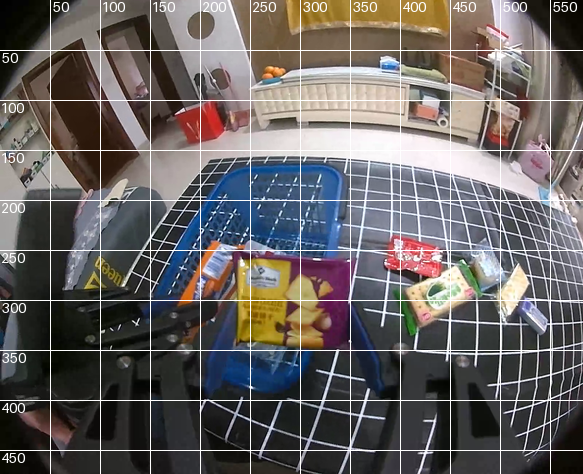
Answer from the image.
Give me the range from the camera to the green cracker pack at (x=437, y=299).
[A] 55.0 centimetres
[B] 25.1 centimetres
B

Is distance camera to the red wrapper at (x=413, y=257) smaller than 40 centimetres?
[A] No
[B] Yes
B

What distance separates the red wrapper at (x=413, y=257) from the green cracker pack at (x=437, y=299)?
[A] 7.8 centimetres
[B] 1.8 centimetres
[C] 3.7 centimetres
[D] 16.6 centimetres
A

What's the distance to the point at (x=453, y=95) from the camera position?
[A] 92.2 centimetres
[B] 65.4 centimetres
A

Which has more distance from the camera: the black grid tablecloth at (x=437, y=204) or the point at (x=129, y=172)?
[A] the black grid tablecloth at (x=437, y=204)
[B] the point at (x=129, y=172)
B

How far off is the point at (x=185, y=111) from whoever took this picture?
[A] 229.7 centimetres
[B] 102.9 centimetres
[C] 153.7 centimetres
C

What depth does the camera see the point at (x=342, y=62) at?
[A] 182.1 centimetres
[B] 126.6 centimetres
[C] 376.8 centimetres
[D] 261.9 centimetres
B

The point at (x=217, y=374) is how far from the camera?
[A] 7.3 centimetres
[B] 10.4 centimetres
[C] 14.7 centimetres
A

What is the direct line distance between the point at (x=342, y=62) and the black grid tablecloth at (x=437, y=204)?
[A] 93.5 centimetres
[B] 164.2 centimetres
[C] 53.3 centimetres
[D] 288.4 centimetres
B

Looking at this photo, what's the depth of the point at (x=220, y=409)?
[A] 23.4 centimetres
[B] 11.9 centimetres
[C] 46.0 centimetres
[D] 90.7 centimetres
A

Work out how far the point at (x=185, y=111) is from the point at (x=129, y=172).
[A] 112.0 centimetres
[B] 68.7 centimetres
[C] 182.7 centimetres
A

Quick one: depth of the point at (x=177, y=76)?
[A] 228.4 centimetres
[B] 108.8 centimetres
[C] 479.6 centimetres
A

